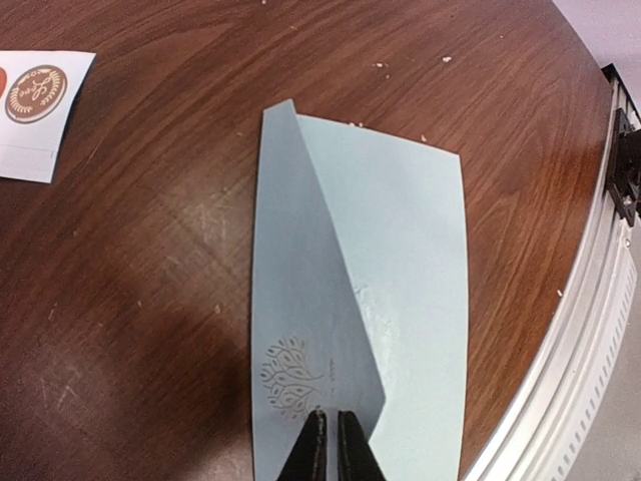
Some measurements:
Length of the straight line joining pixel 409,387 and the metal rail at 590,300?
About 199 mm.

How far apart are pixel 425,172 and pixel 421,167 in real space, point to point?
About 3 mm.

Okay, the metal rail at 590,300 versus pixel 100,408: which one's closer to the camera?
Pixel 100,408.

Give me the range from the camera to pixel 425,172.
About 170 mm.

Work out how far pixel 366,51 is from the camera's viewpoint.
About 169 mm.

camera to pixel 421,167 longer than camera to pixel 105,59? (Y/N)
Y.

